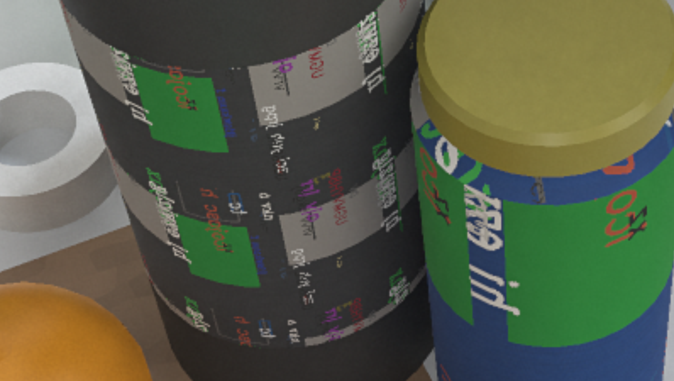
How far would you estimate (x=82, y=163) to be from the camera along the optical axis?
563 mm

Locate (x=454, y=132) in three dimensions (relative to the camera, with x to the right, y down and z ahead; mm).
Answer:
(27, -13, 397)

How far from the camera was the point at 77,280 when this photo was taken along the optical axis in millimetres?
558

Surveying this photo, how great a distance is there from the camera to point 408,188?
0.46m

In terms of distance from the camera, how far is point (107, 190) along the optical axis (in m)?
0.58

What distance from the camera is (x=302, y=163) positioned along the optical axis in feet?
1.40

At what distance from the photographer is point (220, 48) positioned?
39.1 centimetres

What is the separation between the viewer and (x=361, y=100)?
0.42 m

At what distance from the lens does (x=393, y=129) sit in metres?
0.44

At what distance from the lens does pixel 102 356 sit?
0.47m
